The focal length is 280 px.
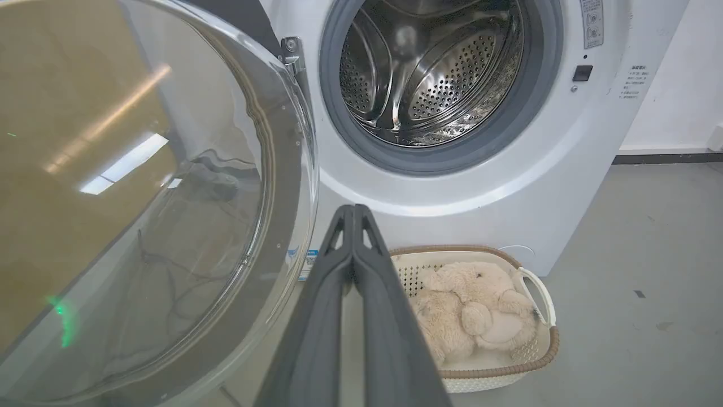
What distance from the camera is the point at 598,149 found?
43.2 centimetres

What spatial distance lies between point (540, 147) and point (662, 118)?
2.932 ft

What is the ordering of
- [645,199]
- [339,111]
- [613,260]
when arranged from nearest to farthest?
[339,111] < [613,260] < [645,199]

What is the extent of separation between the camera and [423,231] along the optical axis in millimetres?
555

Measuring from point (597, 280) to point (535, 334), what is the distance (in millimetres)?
349

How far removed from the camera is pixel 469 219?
1.746 feet

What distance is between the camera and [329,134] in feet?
1.49

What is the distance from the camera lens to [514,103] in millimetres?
430

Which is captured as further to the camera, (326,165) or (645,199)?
(645,199)

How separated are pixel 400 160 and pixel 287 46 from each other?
247 millimetres

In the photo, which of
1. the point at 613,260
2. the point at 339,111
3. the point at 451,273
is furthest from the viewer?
the point at 613,260

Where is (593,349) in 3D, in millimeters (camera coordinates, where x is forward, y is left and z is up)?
(528, -468, -307)

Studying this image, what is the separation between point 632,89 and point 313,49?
45.5 centimetres

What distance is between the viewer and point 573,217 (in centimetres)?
52.2

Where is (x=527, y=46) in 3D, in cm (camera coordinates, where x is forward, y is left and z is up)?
(38.2, -23.8, 21.4)

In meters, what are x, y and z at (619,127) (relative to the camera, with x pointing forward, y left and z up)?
(0.407, -0.400, 0.106)

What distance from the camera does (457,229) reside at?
550 mm

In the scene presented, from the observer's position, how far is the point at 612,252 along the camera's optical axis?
2.330 feet

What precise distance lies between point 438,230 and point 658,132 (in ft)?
3.39

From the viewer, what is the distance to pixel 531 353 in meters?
0.43

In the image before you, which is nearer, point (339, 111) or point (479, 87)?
point (339, 111)

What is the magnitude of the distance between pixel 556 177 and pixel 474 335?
31.0cm

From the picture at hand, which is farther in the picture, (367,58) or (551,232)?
(367,58)
